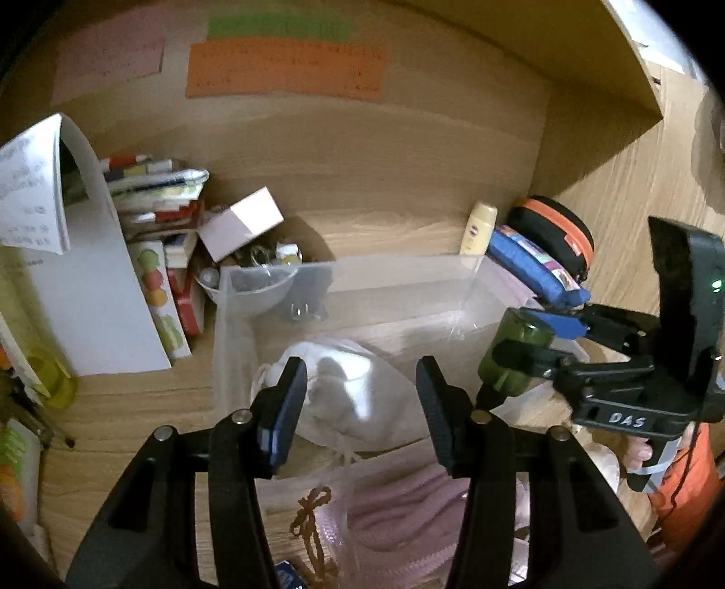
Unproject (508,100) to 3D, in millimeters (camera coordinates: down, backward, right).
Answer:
(-288, -299, 219)

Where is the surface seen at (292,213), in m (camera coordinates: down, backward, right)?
(-0.091, -0.302, -0.079)

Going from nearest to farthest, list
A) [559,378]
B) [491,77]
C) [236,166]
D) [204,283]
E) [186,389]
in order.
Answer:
1. [559,378]
2. [186,389]
3. [204,283]
4. [236,166]
5. [491,77]

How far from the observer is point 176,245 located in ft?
0.564

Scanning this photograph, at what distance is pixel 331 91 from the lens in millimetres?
233

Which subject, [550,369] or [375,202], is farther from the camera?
[375,202]

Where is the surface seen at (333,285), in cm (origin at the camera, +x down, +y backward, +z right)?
(-0.7, -23.7, -2.4)

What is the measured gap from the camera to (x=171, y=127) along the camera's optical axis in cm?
18.8

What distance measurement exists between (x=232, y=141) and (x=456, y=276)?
0.886ft

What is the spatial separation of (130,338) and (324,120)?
10.96 inches

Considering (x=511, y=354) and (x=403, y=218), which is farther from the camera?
(x=403, y=218)

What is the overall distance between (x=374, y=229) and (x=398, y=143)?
116mm

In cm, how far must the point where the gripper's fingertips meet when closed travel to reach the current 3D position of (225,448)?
7.9

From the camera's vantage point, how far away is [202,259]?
0.219 meters

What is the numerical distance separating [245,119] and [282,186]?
0.086m

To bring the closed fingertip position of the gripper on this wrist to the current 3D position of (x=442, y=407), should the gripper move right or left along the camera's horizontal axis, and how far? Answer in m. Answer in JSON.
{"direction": "right", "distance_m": 0.027}

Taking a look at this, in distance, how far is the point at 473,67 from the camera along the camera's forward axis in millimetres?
255

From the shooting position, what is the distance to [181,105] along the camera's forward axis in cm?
18.0

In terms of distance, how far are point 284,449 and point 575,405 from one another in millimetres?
131

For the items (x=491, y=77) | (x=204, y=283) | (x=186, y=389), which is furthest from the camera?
(x=491, y=77)

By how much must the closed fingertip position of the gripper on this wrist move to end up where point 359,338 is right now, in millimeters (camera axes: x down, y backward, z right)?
(8, -133, -3)

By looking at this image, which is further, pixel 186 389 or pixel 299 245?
pixel 299 245

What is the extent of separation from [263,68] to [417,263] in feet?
0.810

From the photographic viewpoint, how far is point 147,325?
0.169 m

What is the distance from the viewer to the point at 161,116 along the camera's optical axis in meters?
0.176

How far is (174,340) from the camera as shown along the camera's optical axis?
19.9cm

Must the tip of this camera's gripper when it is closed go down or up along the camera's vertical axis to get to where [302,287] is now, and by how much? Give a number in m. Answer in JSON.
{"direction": "up", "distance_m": 0.040}
